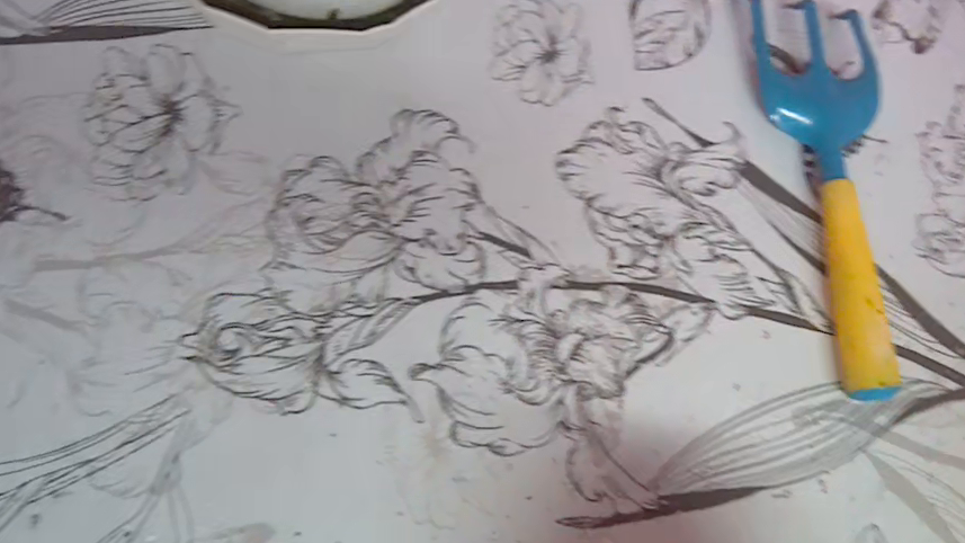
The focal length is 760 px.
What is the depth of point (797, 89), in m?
0.400
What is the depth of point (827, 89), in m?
0.403
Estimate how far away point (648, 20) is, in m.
0.407
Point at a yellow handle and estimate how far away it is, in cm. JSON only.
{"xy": [851, 272], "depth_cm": 37.0}
